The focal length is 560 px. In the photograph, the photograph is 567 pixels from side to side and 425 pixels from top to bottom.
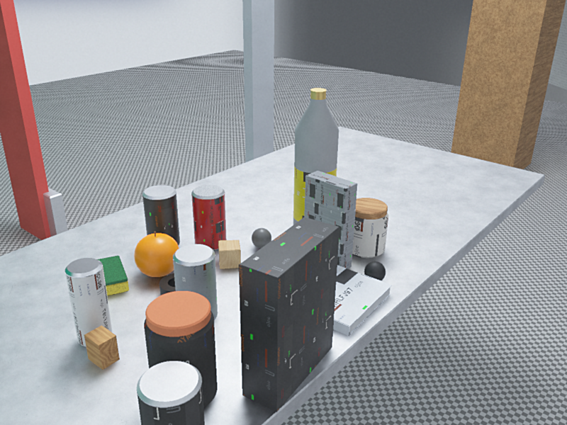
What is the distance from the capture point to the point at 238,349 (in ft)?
2.822

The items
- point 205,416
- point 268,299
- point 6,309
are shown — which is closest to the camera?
point 268,299

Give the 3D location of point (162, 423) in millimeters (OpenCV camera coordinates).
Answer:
(-134, 235, 621)

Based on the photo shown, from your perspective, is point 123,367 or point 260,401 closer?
point 260,401

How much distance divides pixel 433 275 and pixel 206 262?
45.6cm

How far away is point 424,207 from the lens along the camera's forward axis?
4.383 ft

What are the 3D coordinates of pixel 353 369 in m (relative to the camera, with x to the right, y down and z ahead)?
(0.215, 0.483, 1.716)

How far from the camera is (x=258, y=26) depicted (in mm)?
2148

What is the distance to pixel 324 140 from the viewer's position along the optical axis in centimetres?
108.2

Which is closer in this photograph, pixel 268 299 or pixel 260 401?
pixel 268 299

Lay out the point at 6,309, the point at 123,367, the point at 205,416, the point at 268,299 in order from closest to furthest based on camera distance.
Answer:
the point at 268,299 < the point at 205,416 < the point at 123,367 < the point at 6,309

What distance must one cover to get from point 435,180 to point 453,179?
52 mm

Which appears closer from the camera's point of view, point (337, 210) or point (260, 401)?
point (260, 401)

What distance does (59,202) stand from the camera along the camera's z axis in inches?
91.80

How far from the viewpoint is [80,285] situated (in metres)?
0.806

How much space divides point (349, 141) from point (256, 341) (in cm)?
116.8

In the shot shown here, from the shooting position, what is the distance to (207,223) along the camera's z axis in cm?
110.3

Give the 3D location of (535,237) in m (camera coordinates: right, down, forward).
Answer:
(1.134, 0.113, 2.513)

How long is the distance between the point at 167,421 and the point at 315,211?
20.77 inches

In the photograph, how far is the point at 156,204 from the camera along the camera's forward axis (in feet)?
3.546

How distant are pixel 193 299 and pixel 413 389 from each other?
111.5cm

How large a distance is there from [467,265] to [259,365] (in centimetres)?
174.0

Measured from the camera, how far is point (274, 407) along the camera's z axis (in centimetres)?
74.3
